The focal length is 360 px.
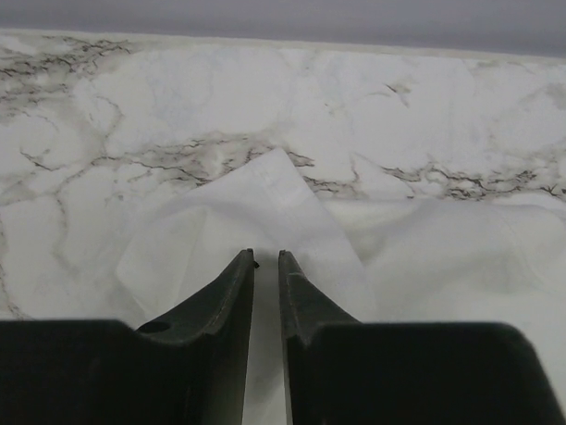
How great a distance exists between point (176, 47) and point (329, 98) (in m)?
0.104

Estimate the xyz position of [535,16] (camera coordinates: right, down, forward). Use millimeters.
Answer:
(133, -104, 191)

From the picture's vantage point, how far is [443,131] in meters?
0.208

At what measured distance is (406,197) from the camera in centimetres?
20.4

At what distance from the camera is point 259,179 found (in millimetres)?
202

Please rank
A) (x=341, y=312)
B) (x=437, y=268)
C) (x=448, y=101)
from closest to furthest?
(x=341, y=312)
(x=437, y=268)
(x=448, y=101)

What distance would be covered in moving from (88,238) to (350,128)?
0.559 feet

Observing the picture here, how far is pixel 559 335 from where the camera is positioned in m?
0.184

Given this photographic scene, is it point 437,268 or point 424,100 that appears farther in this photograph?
point 424,100

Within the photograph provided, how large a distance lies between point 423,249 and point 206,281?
0.110 metres

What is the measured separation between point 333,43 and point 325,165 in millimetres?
78

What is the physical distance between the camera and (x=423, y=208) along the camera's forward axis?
0.192m

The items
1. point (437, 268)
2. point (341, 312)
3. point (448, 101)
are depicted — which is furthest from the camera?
point (448, 101)

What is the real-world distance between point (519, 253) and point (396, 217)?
0.209ft

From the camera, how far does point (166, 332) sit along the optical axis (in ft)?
0.227

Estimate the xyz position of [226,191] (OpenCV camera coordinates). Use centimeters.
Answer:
(-3.2, -1.2, 20.2)

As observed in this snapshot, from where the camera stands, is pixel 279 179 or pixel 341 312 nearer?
pixel 341 312

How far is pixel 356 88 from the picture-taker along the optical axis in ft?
0.709

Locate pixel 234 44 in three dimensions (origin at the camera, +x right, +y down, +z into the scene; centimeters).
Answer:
(-3.1, -10.6, 22.8)

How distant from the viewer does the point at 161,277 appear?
0.190m

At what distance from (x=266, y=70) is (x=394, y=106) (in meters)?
0.080

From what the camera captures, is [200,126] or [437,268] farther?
[200,126]

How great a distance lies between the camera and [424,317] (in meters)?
0.189
